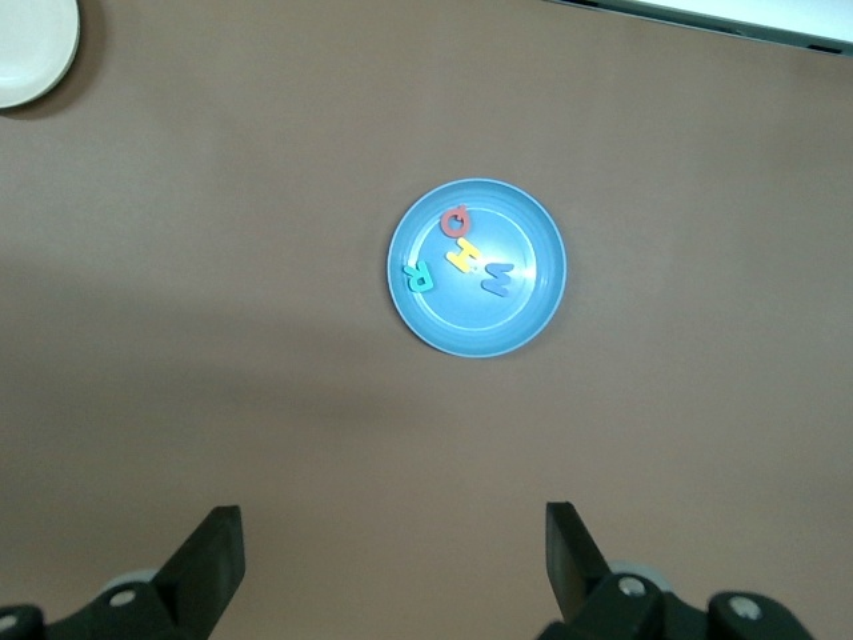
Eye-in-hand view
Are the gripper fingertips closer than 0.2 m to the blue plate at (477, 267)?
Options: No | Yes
No
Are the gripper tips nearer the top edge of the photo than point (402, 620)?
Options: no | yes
yes
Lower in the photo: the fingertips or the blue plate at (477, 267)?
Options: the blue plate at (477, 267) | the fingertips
the fingertips
